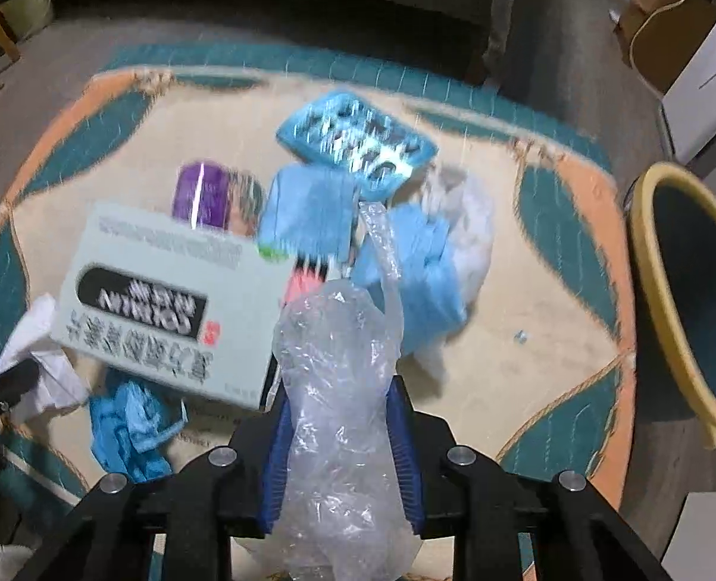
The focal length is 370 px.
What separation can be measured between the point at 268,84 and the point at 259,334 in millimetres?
211

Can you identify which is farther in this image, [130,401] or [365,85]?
[365,85]

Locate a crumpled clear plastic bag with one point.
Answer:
(341,388)

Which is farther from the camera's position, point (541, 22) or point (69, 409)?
point (541, 22)

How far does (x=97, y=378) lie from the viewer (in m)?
0.17

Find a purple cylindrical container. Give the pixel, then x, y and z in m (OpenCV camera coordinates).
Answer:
(202, 194), at (-0.085, -0.053, 0.184)

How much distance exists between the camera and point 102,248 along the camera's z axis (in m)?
0.14

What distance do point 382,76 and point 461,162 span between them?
0.10m

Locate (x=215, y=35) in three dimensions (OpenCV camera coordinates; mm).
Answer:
(-318, -592, 645)

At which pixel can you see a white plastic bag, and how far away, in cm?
[466,233], 18.4 cm

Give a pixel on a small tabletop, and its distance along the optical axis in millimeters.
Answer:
[556,292], 208 millimeters

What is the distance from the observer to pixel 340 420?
10.2cm

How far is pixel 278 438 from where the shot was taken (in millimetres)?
86

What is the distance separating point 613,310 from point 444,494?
0.21 metres

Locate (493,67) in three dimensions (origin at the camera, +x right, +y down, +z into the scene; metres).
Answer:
(0.265, -0.429, 0.574)

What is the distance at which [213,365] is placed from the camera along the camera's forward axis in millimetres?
144

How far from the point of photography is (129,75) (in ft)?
0.81

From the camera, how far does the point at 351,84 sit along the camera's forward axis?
0.26 m

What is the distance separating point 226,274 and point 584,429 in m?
0.21

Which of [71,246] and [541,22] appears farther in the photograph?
[541,22]

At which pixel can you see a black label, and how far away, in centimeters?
[169,298], 14.1 centimeters

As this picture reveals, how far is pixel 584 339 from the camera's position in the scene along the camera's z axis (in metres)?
0.20
